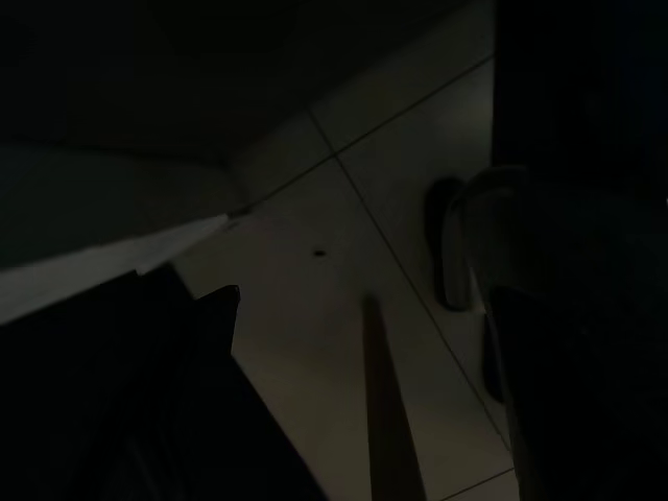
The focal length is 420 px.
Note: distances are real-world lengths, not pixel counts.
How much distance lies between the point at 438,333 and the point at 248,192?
1.217ft

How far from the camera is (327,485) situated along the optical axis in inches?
29.82

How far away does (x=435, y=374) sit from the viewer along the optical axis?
0.679 m

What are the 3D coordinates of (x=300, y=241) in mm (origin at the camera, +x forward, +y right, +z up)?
(643, -54, 17)

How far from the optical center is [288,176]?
2.033 ft

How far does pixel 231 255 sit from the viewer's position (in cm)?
65.9

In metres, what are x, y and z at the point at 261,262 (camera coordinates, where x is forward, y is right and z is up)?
(0.657, -0.117, -0.015)

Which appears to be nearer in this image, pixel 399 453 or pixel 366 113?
pixel 399 453

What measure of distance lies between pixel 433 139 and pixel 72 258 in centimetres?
49.0

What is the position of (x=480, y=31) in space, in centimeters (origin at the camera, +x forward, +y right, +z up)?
(54.5, 19.3, 29.4)

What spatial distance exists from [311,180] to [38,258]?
0.450m

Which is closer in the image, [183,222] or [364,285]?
[183,222]

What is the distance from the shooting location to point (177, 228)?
370 mm

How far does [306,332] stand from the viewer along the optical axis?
67.8cm

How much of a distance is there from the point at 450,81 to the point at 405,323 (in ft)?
1.185

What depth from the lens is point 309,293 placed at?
662 millimetres

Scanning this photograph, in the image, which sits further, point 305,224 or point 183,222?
point 305,224

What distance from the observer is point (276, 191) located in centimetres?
62.7

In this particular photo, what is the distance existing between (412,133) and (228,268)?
13.85 inches

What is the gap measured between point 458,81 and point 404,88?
0.074 meters

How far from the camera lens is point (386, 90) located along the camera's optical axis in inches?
22.74
